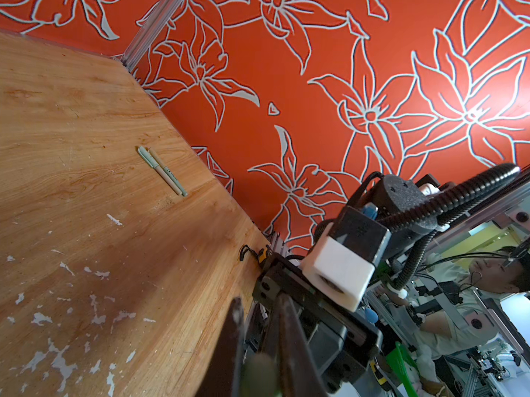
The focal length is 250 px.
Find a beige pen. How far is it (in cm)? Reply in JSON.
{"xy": [143, 152], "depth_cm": 56.6}
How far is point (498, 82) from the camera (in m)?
0.631
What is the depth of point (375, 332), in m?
0.186
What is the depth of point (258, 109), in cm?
78.3
